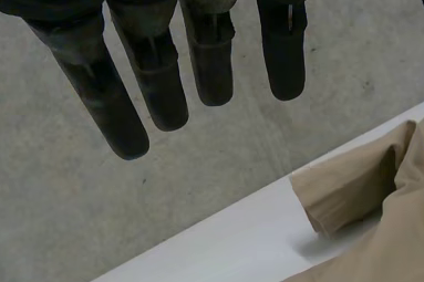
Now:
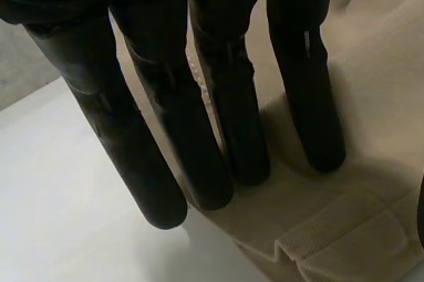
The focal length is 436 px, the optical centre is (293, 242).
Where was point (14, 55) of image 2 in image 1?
[142, 218]
